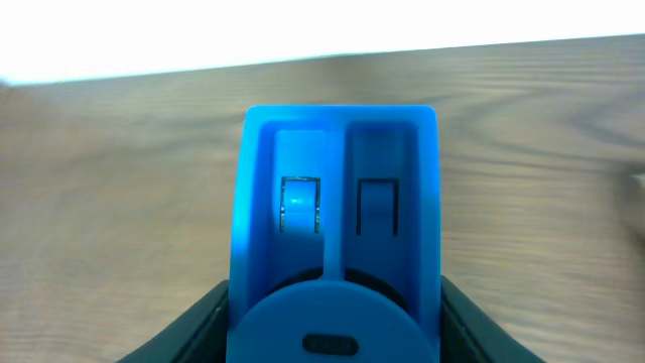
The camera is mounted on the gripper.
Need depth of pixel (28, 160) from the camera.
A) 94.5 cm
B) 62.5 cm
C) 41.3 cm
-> C)
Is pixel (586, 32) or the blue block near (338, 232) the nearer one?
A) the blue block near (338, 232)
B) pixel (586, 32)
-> A)
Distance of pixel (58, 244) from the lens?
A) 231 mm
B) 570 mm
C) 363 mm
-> C)
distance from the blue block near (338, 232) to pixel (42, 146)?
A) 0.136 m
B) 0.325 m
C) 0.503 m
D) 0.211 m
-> C)
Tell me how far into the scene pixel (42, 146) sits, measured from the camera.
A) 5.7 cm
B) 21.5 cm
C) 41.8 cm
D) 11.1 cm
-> C)
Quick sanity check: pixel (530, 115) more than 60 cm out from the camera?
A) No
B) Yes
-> A)
